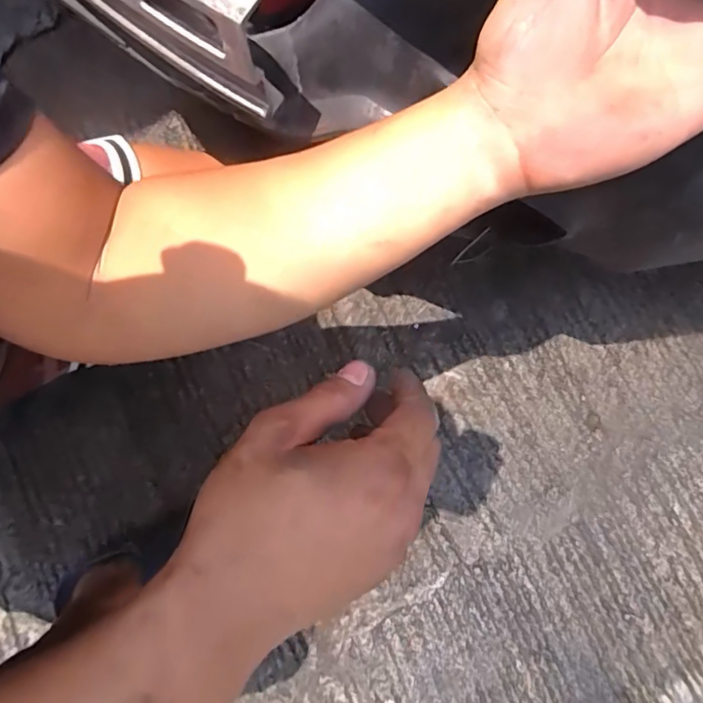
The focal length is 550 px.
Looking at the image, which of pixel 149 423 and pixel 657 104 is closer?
pixel 657 104

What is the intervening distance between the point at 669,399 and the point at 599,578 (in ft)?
0.782

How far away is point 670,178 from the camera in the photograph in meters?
0.316

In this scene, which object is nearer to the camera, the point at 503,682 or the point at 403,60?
the point at 403,60

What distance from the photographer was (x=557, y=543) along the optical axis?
676 millimetres

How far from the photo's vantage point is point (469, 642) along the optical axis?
0.663 m

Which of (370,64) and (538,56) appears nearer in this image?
(538,56)

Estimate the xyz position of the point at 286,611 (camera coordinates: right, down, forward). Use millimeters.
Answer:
(-25, 100, 221)

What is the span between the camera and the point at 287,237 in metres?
0.266

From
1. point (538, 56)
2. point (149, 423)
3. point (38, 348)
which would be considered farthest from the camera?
point (149, 423)

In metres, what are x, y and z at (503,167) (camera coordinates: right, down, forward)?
(0.067, -0.082, 0.236)

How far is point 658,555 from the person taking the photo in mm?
668

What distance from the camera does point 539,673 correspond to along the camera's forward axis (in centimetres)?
65.2

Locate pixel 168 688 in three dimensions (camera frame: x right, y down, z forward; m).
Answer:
(-0.062, 0.114, 0.197)

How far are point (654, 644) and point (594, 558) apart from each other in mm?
108

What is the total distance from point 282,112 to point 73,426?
21.69 inches

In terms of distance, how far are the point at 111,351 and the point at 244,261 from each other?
10.1cm

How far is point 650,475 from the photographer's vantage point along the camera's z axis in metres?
0.683

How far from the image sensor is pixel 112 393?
0.750 metres

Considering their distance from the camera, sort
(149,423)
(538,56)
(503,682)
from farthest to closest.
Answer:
(149,423) → (503,682) → (538,56)

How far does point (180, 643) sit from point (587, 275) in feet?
2.208

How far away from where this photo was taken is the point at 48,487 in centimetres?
70.6

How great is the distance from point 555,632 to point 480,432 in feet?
0.788
